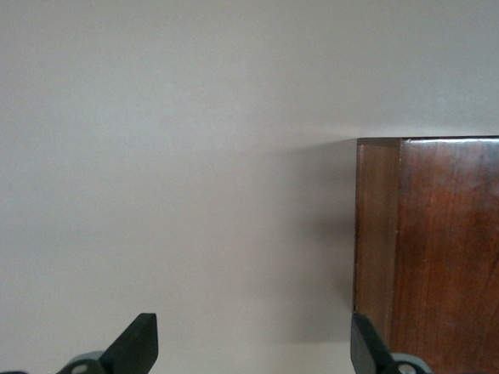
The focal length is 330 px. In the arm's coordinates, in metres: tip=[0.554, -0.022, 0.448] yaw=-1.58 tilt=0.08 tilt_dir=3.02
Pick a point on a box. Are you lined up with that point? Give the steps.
Box: pixel (459, 256)
Going straight down, the gripper lands at: (271, 201)
Error right in the picture ≈ 0.238 m
Error up in the picture ≈ -0.043 m
Picture right, in the arm's axes = (cos(yaw), sin(yaw)) = (cos(-1.58), sin(-1.58)) = (-0.009, -1.000)
Picture up, in the arm's axes = (-sin(yaw), cos(yaw)) = (1.000, -0.009)
Move = error right × picture right + error up × picture up = 0.238 × (-0.009, -1.000) + (-0.043) × (1.000, -0.009) = (-0.045, -0.238) m
New position = tip + move = (0.554, -0.022) + (-0.045, -0.238) = (0.509, -0.260) m
Distance to move = √((-0.045)² + (-0.238)²) = 0.242 m
Lined up (within 0.02 m)? 0.242 ≥ 0.02, so no
